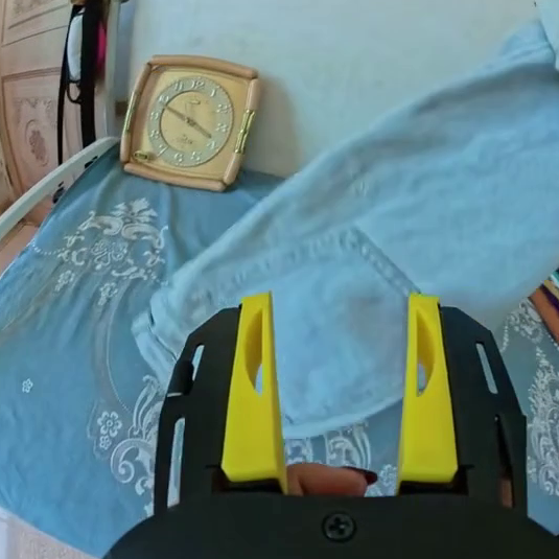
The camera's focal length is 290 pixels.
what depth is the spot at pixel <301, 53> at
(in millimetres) Roughly 802 mm from the viewpoint.
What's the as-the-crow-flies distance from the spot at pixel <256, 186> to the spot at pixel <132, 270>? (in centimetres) Looks like 52.7 cm.
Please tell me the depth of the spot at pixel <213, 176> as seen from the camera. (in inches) 37.8 in or so.
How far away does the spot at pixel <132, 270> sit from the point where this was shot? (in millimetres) Its depth is about 691 mm.
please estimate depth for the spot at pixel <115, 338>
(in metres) Its depth is about 0.562 m.
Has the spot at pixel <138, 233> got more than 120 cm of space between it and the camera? no
